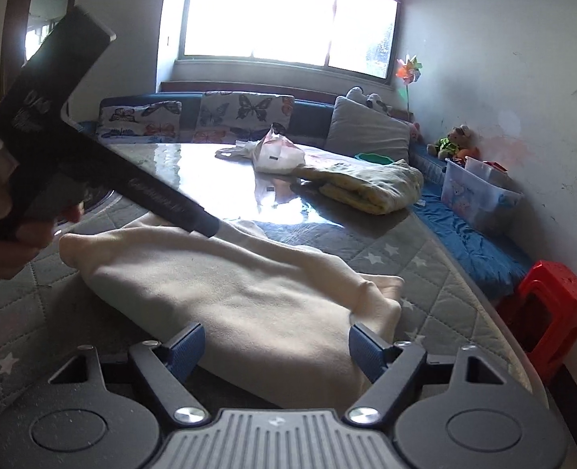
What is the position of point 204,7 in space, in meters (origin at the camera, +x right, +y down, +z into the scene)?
(-0.763, -2.188, 2.148)

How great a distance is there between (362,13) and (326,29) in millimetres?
438

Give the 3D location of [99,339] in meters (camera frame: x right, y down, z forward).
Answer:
(-0.138, 0.075, 0.177)

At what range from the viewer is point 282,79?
2.452 metres

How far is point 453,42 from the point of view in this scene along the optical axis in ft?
5.362

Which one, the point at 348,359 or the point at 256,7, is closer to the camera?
the point at 348,359

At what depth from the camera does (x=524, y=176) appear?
1178mm

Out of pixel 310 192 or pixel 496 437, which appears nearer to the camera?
pixel 496 437

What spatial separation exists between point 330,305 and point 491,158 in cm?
177.2

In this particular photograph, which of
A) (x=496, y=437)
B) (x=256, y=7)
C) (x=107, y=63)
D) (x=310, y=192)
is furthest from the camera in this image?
(x=256, y=7)

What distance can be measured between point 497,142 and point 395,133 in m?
0.759

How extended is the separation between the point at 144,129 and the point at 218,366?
77.90 inches

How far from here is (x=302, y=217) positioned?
1.284 feet

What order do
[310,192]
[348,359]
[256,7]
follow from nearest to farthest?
[348,359], [310,192], [256,7]

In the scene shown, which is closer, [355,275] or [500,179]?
[355,275]

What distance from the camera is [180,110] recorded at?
1786 mm

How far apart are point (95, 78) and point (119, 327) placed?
2383 millimetres

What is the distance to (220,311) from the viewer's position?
0.188 metres

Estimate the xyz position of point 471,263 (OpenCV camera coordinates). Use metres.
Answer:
(0.694, 0.096, 0.968)

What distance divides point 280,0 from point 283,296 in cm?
305.6

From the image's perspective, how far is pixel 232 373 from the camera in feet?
0.513

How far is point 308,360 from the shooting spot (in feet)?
0.494

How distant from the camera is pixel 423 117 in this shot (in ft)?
7.009
